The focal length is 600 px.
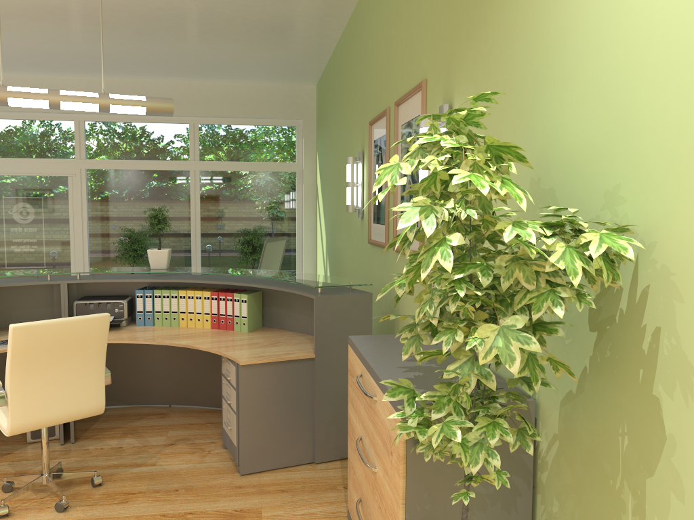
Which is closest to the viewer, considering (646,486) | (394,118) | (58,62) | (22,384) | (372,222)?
(646,486)

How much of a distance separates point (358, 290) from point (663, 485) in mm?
2667

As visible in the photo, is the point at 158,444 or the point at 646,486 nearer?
the point at 646,486

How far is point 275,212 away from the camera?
9374 mm

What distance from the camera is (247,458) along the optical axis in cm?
364

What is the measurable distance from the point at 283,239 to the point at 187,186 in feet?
8.52

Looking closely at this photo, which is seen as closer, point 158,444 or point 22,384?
point 22,384

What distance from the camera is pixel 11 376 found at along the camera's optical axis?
9.76 ft

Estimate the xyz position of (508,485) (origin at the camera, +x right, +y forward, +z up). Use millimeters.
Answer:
(436, 1622, -610)

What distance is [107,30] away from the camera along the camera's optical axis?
21.0ft

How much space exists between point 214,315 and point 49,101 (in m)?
1.82

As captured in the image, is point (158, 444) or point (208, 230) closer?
point (158, 444)

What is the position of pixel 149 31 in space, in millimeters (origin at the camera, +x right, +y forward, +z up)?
(-2106, 6407, 2439)

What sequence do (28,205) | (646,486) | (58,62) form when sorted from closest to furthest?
(646,486) → (58,62) → (28,205)

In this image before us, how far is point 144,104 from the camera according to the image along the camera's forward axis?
402cm

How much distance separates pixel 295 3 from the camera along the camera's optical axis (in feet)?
18.1

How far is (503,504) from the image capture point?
203cm

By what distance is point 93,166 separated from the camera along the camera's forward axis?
8.89 m

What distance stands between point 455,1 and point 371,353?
1.69 metres

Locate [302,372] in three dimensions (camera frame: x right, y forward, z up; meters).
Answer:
(-0.28, 3.74, -0.70)

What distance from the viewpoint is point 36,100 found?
3770 mm

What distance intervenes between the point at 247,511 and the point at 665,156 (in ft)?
8.94

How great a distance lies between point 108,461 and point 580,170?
3412 mm
